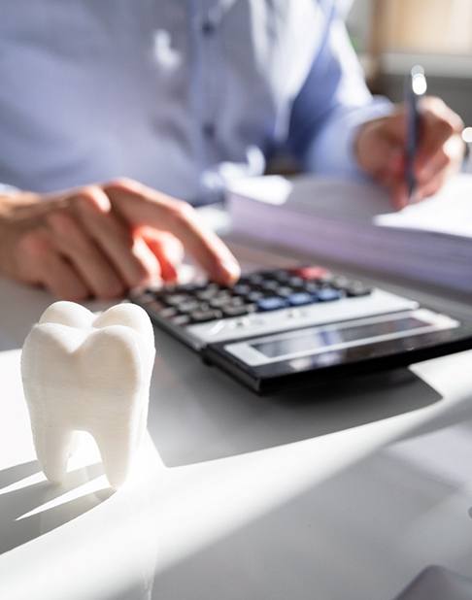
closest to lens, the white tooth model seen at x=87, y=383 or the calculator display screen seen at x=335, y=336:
The white tooth model
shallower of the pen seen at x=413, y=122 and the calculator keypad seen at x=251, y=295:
The calculator keypad
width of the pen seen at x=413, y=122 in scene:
0.9 centimeters
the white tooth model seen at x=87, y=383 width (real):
5.2 centimeters
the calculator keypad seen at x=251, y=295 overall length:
13.1 centimeters
